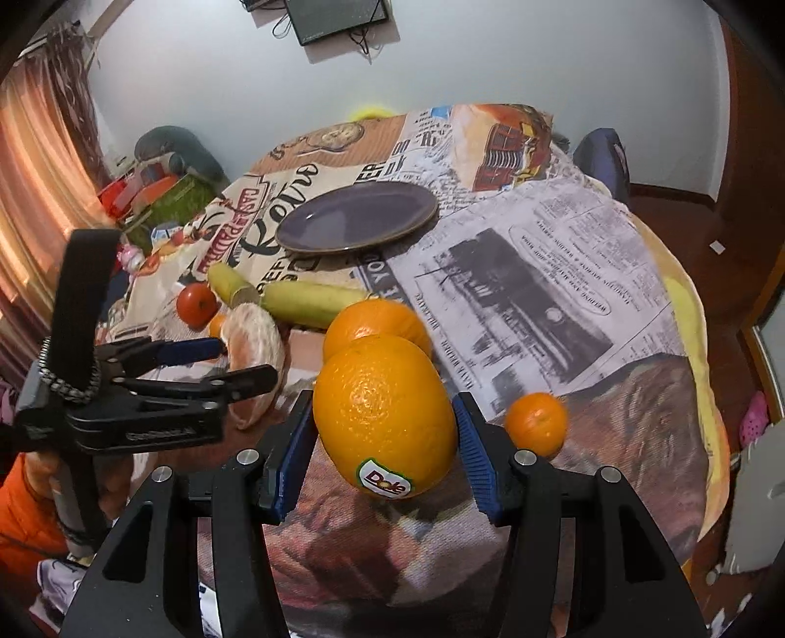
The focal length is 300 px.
**Using the camera axes x forward, y right, z down, what are the x, y, z coordinates of the white sticker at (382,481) in centimetres?**
(8.8, 0.0, 5.0)

